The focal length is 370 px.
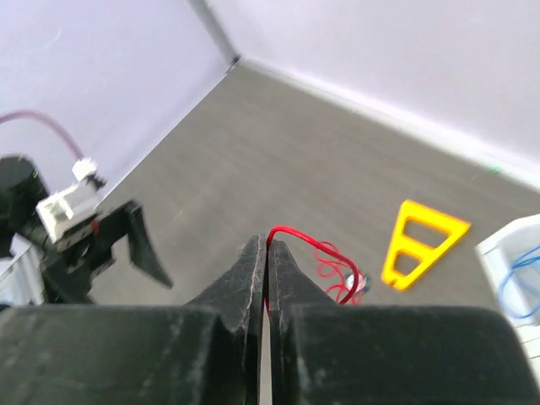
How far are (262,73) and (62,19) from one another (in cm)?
43.6

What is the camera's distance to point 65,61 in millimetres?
782

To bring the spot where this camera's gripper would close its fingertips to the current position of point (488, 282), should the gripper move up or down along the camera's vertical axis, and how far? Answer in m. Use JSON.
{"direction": "down", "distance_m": 0.084}

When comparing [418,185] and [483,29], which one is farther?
[418,185]

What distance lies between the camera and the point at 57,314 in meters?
0.034

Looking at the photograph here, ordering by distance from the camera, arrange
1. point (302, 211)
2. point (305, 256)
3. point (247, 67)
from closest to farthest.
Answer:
point (305, 256), point (302, 211), point (247, 67)

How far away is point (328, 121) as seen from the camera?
0.716 m

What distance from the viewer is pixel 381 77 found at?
60.6cm

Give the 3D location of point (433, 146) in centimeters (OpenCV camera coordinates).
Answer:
(26.7, -9.2, 59.1)

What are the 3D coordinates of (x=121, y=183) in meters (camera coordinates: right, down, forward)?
(-0.366, -0.047, 0.906)

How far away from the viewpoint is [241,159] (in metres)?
0.765

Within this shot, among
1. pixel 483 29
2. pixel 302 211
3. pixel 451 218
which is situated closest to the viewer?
pixel 483 29

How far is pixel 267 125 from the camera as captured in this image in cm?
78.6

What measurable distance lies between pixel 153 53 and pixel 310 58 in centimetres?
40.4

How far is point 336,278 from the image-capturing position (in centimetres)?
54.8

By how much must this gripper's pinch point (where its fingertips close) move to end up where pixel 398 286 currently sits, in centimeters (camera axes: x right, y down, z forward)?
(17.4, 9.6, 33.8)

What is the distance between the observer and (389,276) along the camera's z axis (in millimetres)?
499

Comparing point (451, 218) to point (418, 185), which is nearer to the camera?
point (451, 218)

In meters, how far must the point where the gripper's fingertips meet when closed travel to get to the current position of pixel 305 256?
0.456

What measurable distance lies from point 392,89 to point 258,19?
0.334 meters

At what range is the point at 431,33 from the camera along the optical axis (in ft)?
1.508

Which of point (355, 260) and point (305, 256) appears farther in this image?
point (305, 256)

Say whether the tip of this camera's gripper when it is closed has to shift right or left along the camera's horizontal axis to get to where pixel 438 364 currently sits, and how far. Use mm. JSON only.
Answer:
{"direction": "right", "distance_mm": 16}

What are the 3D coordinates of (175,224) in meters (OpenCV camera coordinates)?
(-0.193, 0.044, 0.753)

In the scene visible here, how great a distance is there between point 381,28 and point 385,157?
0.666 feet

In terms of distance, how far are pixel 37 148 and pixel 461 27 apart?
86.5 centimetres

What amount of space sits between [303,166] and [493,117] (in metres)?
0.314
